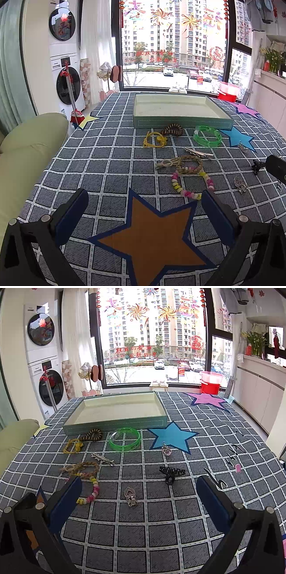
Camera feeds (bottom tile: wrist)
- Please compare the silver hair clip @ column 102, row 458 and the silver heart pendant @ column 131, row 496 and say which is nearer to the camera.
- The silver heart pendant
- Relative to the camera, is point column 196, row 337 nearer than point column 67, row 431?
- No
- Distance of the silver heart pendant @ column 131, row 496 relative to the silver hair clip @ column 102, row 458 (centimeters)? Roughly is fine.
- 11cm
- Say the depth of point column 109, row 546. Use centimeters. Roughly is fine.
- 13cm
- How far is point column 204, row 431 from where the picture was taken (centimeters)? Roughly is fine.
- 34cm
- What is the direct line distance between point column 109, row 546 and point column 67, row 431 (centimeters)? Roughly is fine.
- 31cm
